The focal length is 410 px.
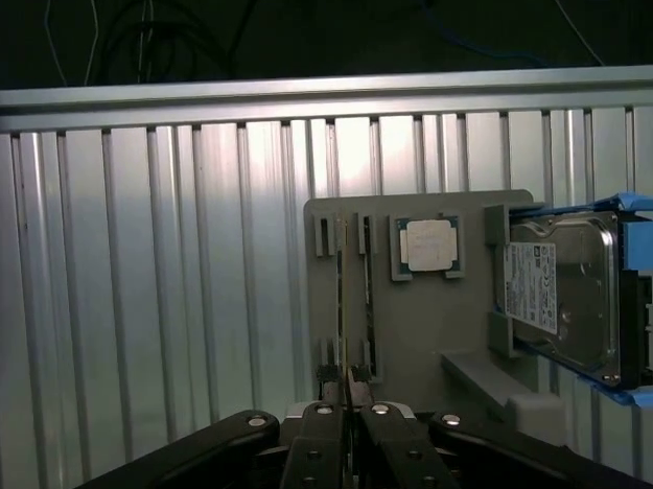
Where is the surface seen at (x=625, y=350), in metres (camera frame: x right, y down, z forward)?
(0.165, 0.059, 0.225)

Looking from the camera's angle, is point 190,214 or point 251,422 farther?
point 190,214

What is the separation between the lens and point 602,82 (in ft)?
1.259

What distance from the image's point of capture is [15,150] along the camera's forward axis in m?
0.366

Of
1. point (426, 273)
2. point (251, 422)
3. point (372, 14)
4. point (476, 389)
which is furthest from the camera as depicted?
point (372, 14)

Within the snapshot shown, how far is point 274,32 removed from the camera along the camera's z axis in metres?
1.175

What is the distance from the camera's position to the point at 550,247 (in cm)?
27.7

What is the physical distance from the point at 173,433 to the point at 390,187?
29.8cm

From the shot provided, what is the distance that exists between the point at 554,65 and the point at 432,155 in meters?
1.129

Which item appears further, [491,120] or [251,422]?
[491,120]

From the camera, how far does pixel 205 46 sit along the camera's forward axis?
3.846 feet

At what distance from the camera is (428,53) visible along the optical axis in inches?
47.00

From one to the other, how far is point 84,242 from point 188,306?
11.0 centimetres

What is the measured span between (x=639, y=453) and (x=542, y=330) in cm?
21.9

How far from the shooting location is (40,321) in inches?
14.37

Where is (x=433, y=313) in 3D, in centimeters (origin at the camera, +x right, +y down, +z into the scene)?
(9.5, 6.2, 36.7)

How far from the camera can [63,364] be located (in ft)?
1.200

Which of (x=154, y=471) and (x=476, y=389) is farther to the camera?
(x=476, y=389)

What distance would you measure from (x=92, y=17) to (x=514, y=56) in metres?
1.238

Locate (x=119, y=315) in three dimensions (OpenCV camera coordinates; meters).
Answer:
(-0.186, 0.064, 0.367)

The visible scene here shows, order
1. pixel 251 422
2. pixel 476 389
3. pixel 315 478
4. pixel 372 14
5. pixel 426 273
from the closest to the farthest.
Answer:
pixel 315 478 → pixel 251 422 → pixel 476 389 → pixel 426 273 → pixel 372 14

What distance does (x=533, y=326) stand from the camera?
30.4cm

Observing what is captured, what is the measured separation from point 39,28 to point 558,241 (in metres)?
1.472
